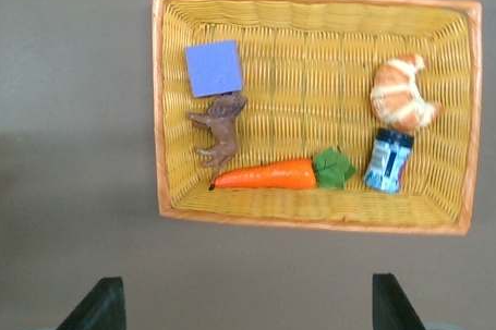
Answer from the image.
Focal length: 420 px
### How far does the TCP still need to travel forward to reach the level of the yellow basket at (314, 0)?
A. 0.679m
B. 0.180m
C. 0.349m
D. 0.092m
C

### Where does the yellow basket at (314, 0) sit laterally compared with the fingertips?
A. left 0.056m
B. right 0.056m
B

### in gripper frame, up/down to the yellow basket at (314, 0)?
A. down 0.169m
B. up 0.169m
B

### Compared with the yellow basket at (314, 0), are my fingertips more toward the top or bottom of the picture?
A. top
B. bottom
B

